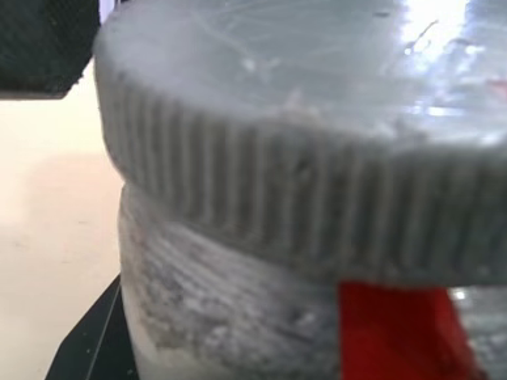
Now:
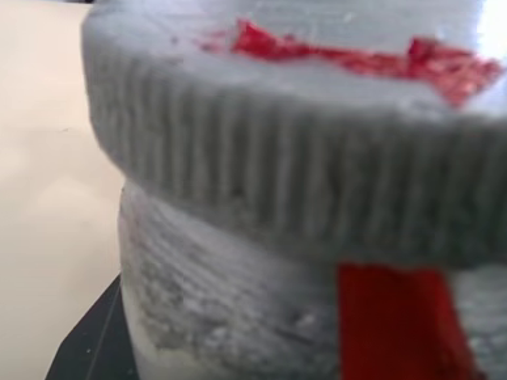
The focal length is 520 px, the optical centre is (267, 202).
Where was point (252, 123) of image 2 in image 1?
moved
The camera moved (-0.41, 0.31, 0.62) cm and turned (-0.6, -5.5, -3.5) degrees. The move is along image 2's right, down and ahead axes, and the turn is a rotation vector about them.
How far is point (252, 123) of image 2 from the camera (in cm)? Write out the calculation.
Match in image 1: it moved, so can't triangulate
Estimated depth ~ 5.2 cm
